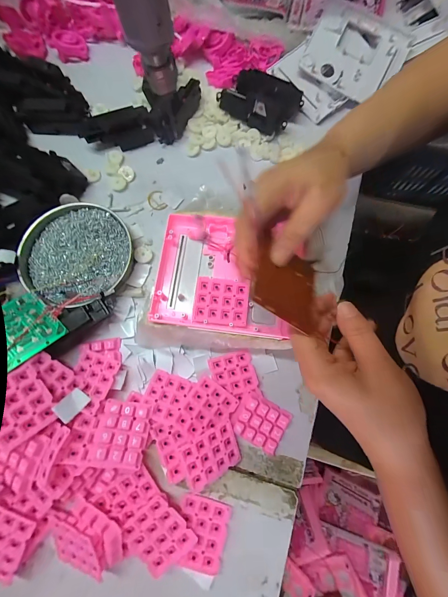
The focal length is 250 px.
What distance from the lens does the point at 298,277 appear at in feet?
0.745

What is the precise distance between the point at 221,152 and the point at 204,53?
0.189m

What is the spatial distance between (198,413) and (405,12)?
679 mm

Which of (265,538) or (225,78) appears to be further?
(225,78)

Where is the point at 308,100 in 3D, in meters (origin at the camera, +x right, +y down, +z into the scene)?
(0.129, -0.303, 0.381)

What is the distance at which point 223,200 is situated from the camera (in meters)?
0.343

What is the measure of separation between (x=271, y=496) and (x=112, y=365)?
0.719 ft

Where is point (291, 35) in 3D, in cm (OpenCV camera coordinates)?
(10.7, -41.9, 39.6)

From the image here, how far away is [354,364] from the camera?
0.642 feet

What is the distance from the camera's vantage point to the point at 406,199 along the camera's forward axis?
2.800ft

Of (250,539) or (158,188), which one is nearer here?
(250,539)

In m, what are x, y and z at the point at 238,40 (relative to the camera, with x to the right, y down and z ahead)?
(0.023, -0.409, 0.395)

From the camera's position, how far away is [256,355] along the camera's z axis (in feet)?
0.975

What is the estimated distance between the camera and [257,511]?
0.255 m

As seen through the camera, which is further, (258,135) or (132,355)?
(258,135)

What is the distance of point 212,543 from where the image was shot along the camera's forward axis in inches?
9.55

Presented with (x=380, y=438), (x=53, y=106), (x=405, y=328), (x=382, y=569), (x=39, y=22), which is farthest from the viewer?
(x=382, y=569)

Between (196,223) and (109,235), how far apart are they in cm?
11.8

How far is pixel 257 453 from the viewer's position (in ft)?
0.905

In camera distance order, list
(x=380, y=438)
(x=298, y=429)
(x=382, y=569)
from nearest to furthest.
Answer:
1. (x=380, y=438)
2. (x=298, y=429)
3. (x=382, y=569)

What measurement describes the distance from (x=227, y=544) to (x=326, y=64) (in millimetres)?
629

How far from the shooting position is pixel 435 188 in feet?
2.711

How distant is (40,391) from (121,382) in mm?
74
